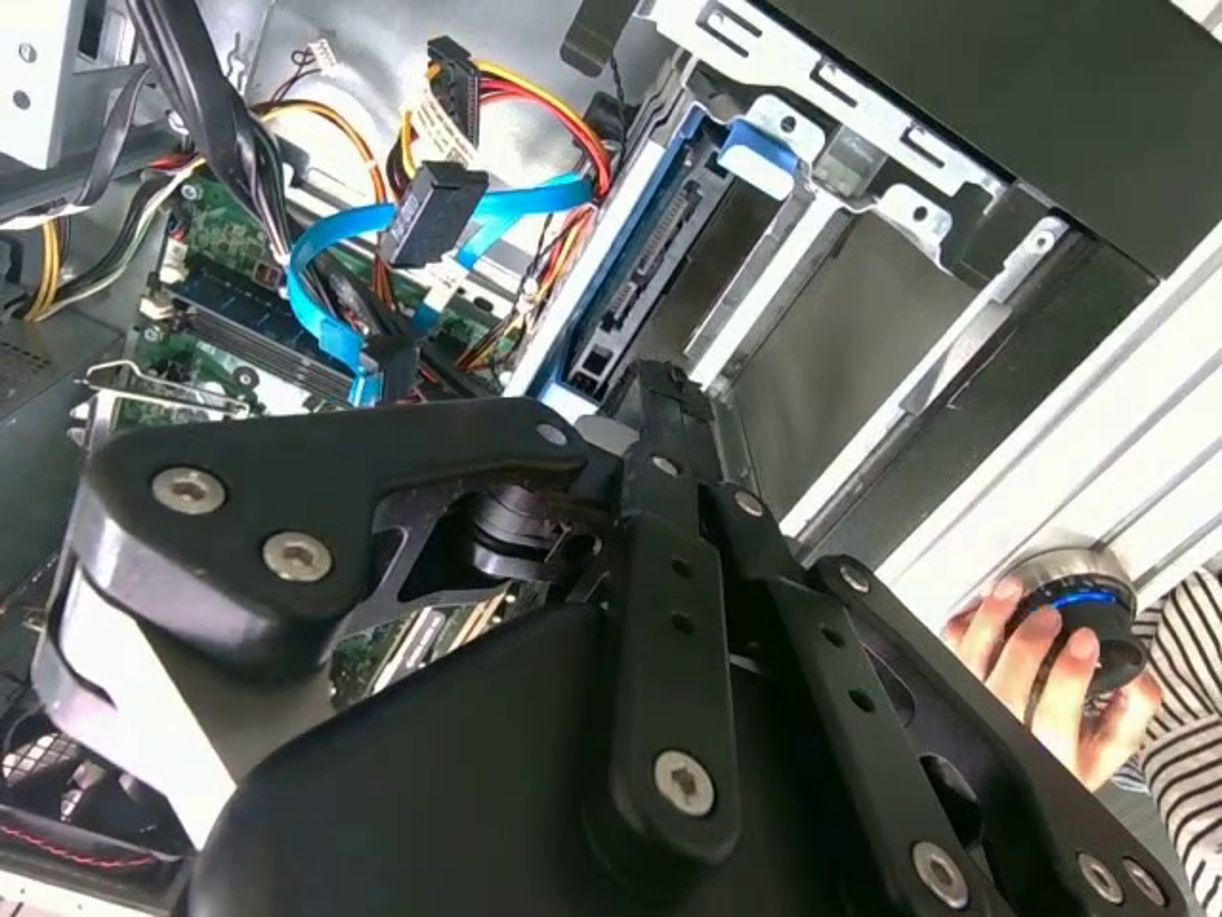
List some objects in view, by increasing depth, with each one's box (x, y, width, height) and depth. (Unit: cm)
- black cable connector: [380, 160, 109, 107], 14.6 cm
- black cable connector: [365, 329, 55, 76], 15.7 cm
- black cable bundle: [128, 0, 162, 256], 17.8 cm
- black cable connector: [428, 36, 53, 111], 18.2 cm
- red and yellow wire: [401, 61, 210, 138], 19.6 cm
- blue flat cable: [286, 174, 306, 233], 21.7 cm
- black cable bundle: [73, 65, 80, 143], 22.4 cm
- red and yellow wire: [537, 206, 59, 96], 24.9 cm
- black cable bundle: [59, 176, 111, 122], 30.2 cm
- green circuit board: [181, 180, 100, 108], 31.5 cm
- green circuit board: [116, 325, 222, 105], 34.0 cm

